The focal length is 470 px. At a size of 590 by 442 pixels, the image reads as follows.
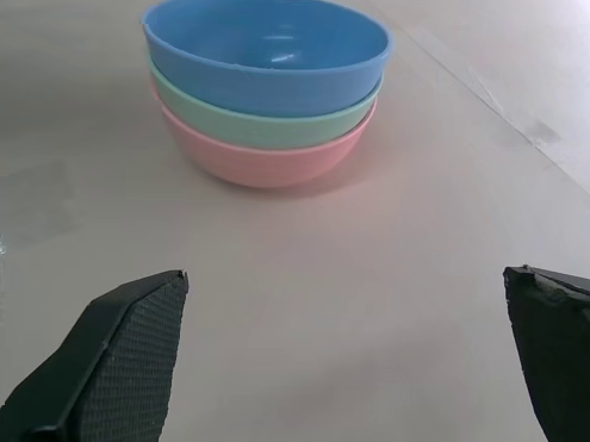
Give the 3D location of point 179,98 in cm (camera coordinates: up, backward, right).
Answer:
(6.3, -24.4, -5.9)

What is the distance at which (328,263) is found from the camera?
264 millimetres

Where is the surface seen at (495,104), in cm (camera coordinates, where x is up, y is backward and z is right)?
(9.8, -39.2, 16.8)

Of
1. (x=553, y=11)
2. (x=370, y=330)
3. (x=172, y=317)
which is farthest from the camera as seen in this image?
(x=553, y=11)

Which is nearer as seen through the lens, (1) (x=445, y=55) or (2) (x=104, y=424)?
(2) (x=104, y=424)

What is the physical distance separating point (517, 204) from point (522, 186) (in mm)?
20

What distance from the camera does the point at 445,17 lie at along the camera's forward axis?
0.479 metres

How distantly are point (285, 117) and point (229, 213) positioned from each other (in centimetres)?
7.0

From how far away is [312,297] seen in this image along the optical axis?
24.9 centimetres

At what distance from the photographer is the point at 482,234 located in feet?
0.966

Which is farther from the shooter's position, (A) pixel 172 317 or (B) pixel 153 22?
(B) pixel 153 22

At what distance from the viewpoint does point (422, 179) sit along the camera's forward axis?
0.319 meters

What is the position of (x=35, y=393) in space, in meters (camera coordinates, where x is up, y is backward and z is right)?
(-0.022, -0.060, -0.033)

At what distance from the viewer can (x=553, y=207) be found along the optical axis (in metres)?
0.319

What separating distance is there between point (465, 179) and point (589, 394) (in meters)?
0.273

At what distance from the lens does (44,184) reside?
27.7 cm

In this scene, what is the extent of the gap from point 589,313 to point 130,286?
78 mm

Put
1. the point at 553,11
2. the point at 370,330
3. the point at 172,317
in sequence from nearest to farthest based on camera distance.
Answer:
1. the point at 172,317
2. the point at 370,330
3. the point at 553,11

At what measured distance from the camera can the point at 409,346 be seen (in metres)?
0.235

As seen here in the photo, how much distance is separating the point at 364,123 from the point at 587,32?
0.380 m

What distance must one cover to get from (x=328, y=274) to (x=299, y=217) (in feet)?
0.138

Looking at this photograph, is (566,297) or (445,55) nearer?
(566,297)

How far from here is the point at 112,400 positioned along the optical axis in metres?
0.065
